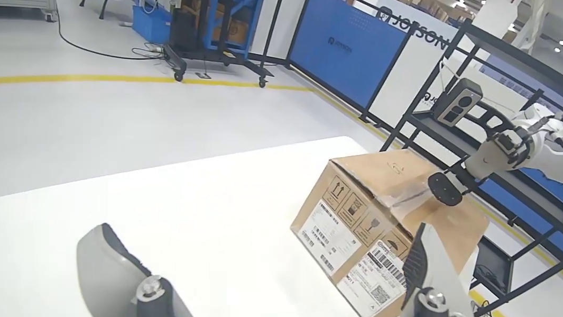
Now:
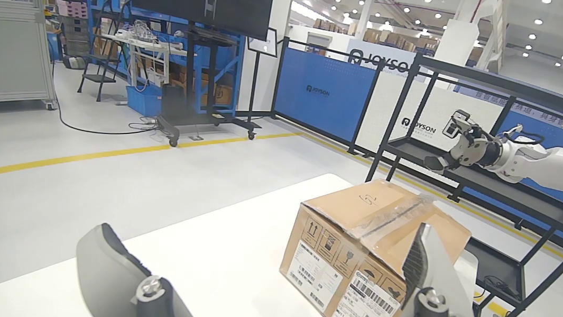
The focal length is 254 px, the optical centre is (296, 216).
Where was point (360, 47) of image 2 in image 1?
[391, 5]
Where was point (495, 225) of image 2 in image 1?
[490, 218]
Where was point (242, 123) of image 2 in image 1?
[254, 67]
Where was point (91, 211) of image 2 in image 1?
[87, 138]
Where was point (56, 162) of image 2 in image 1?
[52, 80]
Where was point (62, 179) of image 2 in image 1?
[57, 99]
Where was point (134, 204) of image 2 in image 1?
[132, 137]
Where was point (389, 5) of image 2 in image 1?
out of view
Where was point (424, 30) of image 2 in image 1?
[461, 1]
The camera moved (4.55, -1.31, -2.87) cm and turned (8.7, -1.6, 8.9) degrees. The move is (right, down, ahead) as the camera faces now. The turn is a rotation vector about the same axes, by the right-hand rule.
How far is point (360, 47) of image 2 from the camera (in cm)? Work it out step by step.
In image 1: (391, 5)
Lens distortion: too large to triangulate
Depth by eye ≈ 348.8 cm
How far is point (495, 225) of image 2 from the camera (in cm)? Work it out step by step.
In image 1: (490, 218)
Lens distortion: too large to triangulate
Depth by eye ≈ 258.4 cm
